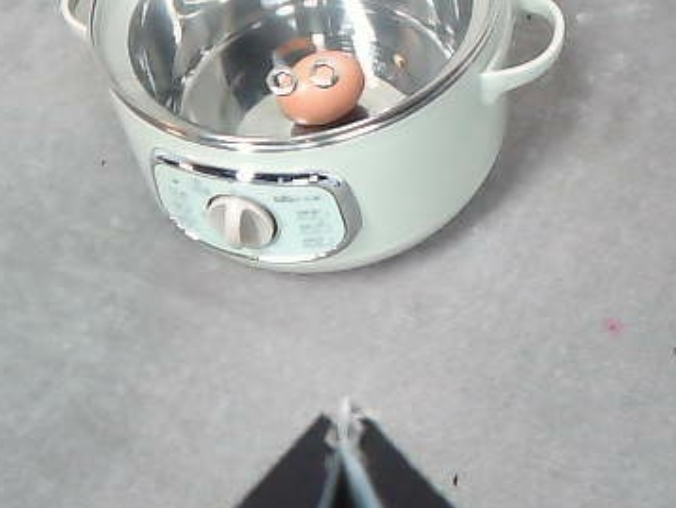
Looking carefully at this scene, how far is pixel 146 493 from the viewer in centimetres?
47.9

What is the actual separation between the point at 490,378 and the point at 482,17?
20.4 centimetres

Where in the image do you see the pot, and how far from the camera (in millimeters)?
(374, 206), 474 millimeters

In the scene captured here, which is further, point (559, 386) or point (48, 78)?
point (48, 78)

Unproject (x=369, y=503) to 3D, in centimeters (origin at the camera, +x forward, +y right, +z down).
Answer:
(9.9, 0.4, 2.9)

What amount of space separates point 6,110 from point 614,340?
476 mm

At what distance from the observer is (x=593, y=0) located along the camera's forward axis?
0.65m

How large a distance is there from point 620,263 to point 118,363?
31.5cm

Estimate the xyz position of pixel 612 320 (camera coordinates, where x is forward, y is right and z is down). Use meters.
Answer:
(0.500, 0.162, 0.039)

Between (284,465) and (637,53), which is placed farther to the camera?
(637,53)

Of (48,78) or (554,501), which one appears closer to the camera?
(554,501)

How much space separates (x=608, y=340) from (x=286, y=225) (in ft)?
0.65

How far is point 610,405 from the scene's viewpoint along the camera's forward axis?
471 mm

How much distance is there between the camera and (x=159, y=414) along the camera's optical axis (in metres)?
0.51

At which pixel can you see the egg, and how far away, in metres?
(333, 84), 0.531 metres

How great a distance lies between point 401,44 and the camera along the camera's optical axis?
0.57 metres

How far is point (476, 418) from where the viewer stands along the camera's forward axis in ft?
1.57

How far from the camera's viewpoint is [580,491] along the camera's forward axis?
1.468 ft

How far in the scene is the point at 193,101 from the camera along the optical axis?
562 millimetres
